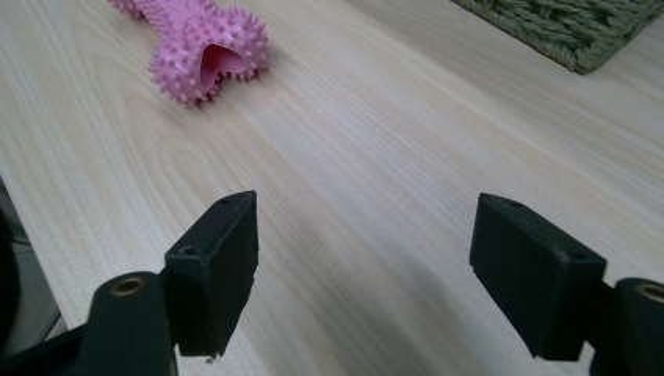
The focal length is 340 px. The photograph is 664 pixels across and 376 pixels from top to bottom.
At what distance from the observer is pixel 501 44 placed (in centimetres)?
17.7

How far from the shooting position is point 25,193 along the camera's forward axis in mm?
159

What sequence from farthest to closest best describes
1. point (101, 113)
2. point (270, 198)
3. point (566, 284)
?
point (101, 113)
point (270, 198)
point (566, 284)

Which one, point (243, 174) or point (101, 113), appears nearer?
point (243, 174)

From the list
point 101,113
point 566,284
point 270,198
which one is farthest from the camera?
point 101,113

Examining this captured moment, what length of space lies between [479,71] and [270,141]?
0.110m

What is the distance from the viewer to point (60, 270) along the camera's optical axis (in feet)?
0.462

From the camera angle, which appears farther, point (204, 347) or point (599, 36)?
point (599, 36)

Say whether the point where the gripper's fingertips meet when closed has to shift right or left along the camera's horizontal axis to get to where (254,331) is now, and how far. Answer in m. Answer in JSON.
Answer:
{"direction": "left", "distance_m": 0.037}

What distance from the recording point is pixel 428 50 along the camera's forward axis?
17.9cm

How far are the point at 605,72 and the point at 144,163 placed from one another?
8.90 inches

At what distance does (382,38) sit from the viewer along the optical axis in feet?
0.608

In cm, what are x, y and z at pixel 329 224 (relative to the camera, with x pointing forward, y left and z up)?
(14.0, 0.1, -1.5)

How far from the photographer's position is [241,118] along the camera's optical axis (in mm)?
169

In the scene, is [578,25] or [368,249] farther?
[578,25]

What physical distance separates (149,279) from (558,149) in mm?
161

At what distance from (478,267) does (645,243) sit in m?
0.085

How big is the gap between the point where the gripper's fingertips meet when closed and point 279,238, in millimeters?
43

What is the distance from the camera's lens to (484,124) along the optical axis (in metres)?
0.156

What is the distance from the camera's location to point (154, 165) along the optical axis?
0.160m

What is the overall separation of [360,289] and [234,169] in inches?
3.05

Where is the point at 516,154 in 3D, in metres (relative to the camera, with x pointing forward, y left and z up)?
(0.148, -0.081, 0.015)

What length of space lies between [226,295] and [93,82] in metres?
0.180

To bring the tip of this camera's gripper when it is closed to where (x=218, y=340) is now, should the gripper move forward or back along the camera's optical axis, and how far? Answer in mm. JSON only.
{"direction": "back", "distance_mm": 44}

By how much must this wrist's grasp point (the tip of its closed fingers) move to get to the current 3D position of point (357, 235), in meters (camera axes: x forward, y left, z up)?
(0.025, -0.002, -0.013)

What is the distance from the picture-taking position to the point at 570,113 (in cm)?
15.5

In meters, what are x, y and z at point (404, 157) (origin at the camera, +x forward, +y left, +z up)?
(0.152, -0.033, 0.013)
